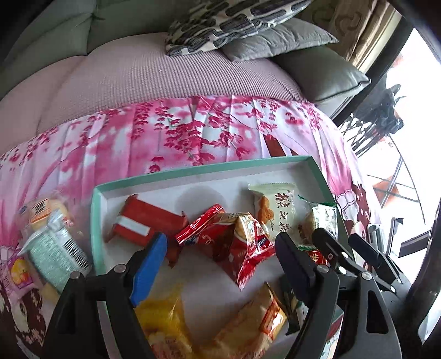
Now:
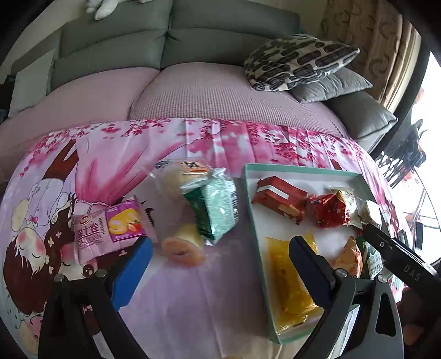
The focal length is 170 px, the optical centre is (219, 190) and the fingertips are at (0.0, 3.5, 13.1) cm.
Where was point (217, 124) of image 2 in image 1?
[101, 119]
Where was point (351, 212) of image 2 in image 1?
[282, 230]
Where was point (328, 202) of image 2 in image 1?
[216, 239]
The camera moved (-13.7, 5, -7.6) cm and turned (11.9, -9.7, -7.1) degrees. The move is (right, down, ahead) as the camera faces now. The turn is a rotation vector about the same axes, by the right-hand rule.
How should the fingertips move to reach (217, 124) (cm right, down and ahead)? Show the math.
Same point in image 1: (101, 119)
Lens distortion: too large to triangulate
Depth ≈ 33.6 cm
Right of the camera ≈ -0.4 cm
Down from the camera ≈ -13.7 cm
From the fingertips = (right, down, depth) - fingertips = (-0.4, -13.7, 33.6) - (0.0, 3.5, 13.1) = (-0.4, -17.2, 20.5) cm
Is that point where the fingertips would close? no
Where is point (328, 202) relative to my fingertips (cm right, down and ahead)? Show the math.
Same point in image 1: (216, 239)
Lens distortion: too large to triangulate
Depth ≈ 20.0 cm
Right of the camera ≈ 15.1 cm
Down from the camera ≈ 1.7 cm
From the fingertips = (right, down, depth) - fingertips = (15.1, 1.7, 20.0) - (0.0, 3.5, 13.1) = (15.1, -1.8, 6.9) cm
Is that point where the fingertips would close? no
